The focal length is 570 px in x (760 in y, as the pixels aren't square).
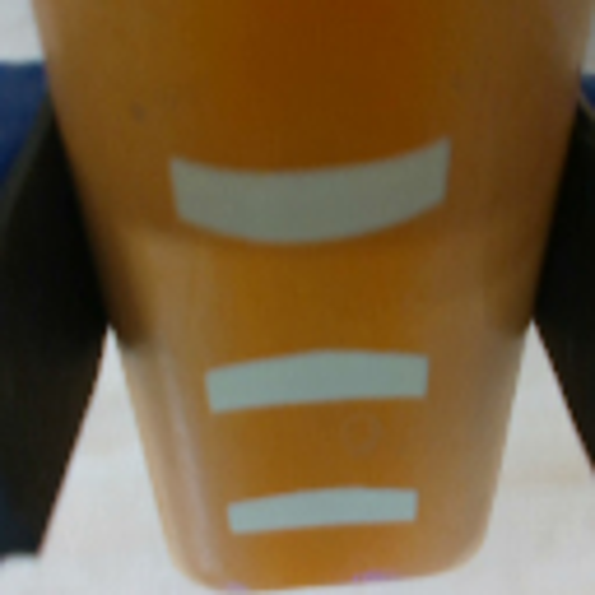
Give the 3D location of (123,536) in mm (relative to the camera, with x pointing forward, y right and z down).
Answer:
(133, -40, 41)

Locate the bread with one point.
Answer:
(304,281)

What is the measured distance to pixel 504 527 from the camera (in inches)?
5.35

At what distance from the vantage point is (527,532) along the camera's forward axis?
0.137 metres

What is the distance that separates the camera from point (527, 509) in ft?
0.437

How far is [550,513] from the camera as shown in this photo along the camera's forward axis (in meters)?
0.134

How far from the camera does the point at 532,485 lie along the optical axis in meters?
0.130

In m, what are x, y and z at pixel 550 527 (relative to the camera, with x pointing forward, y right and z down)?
(0.136, 0.059, 0.041)

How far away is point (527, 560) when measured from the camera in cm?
14.0

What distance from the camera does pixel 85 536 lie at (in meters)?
0.132

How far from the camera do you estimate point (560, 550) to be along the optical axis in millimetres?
139
